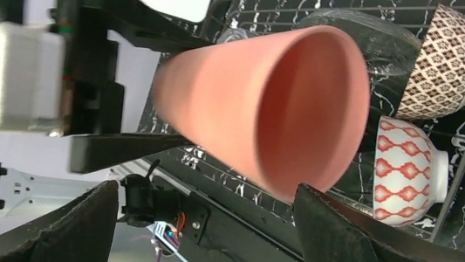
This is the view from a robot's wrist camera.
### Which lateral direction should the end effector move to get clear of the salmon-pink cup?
left

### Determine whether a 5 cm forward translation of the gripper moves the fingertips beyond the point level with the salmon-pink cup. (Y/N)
N.

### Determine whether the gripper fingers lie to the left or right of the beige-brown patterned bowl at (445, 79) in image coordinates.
left

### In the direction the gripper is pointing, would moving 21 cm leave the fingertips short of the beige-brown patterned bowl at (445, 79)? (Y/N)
N.

